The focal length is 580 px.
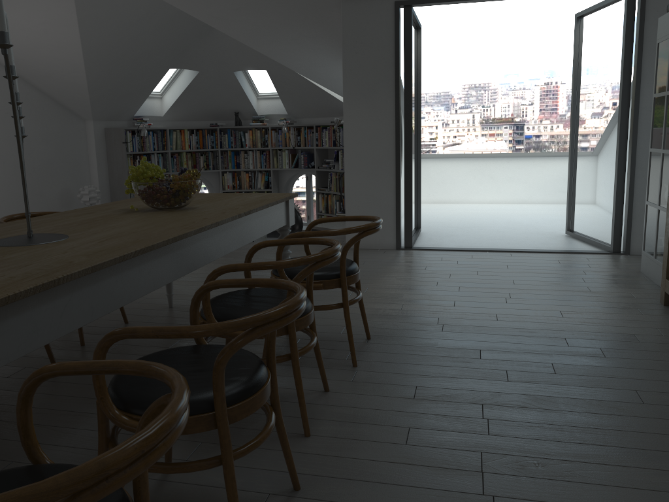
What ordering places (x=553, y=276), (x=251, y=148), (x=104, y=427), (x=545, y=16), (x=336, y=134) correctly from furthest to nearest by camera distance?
(x=545, y=16)
(x=251, y=148)
(x=336, y=134)
(x=553, y=276)
(x=104, y=427)

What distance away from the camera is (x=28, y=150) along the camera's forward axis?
7852 mm

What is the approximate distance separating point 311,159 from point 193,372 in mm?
8840

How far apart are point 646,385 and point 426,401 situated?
1028 millimetres

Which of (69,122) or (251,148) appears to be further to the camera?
(251,148)

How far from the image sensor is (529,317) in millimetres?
3655

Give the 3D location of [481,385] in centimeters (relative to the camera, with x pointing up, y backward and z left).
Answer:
(-71, -270, -69)

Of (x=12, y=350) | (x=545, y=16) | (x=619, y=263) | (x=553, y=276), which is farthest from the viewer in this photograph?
(x=545, y=16)

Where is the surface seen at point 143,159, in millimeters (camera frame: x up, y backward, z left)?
(386, -3006, 992)

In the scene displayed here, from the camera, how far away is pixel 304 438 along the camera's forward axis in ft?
7.44

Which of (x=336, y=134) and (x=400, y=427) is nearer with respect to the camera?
(x=400, y=427)

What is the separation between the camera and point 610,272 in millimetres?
4745

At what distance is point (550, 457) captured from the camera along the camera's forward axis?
82.4 inches

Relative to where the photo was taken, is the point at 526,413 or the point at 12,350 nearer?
the point at 12,350

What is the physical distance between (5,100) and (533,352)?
7.25 m

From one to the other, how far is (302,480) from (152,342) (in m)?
1.70

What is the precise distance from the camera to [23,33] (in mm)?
6633

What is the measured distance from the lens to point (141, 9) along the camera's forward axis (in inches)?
270

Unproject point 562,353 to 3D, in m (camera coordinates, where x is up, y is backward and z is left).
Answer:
(-0.63, -3.07, -1.21)

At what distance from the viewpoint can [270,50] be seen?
21.7 feet

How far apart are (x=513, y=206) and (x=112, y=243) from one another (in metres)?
7.78

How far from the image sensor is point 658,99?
16.3 meters

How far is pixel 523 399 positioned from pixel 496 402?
0.13 metres
